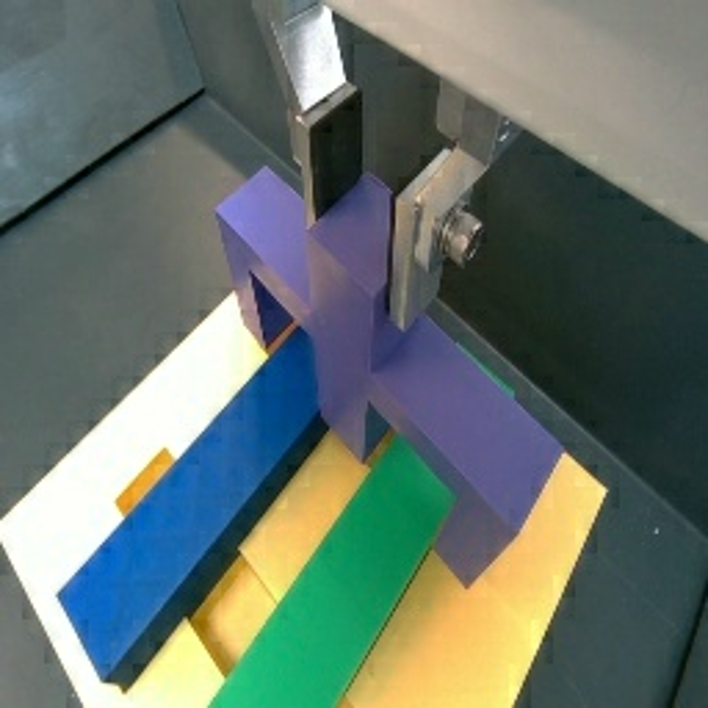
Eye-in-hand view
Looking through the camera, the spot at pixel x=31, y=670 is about 240 millimetres away.
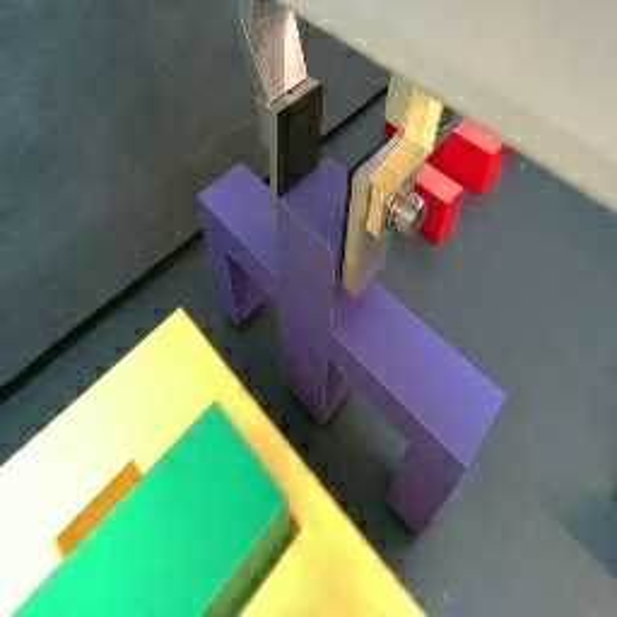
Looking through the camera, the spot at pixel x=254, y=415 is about 159 millimetres away.
